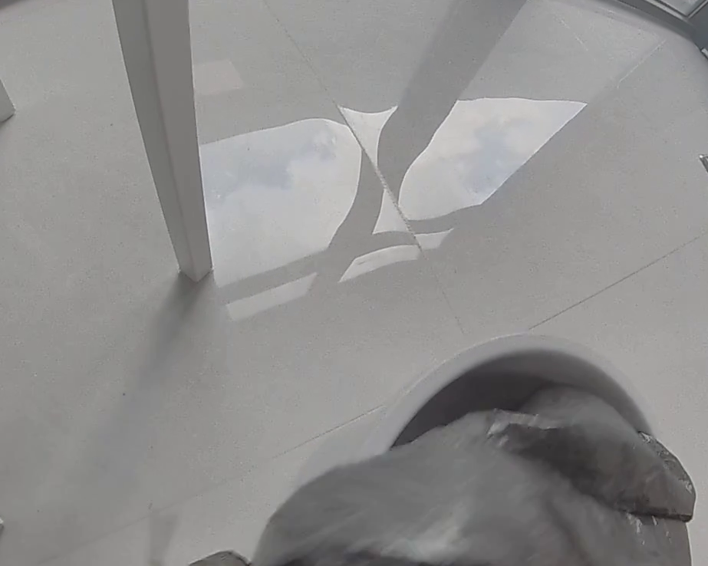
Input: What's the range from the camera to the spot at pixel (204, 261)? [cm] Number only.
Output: 38.0
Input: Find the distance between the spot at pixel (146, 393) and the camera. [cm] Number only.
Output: 33.7
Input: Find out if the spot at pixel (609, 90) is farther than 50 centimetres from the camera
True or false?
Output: true
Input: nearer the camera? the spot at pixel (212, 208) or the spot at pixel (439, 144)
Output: spot at pixel (212, 208)
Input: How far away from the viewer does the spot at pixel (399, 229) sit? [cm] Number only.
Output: 49.3
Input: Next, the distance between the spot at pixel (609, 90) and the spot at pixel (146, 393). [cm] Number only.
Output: 111.3
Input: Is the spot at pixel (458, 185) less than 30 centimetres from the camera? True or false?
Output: false
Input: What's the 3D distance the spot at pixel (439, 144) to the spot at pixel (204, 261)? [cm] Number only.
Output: 37.6
